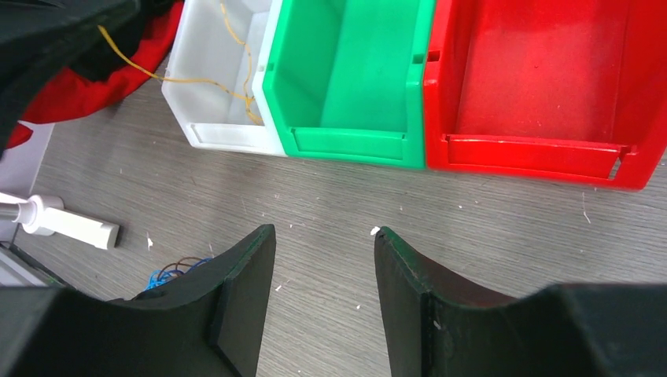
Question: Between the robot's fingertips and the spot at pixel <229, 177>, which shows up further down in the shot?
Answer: The robot's fingertips.

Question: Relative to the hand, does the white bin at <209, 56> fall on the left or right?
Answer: Left.

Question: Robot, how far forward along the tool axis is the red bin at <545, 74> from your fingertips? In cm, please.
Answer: About 13.8 cm.

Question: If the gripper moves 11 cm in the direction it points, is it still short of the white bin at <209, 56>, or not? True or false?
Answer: True.

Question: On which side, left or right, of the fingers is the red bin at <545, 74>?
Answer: Right.

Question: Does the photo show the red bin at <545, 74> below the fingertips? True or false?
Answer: False.

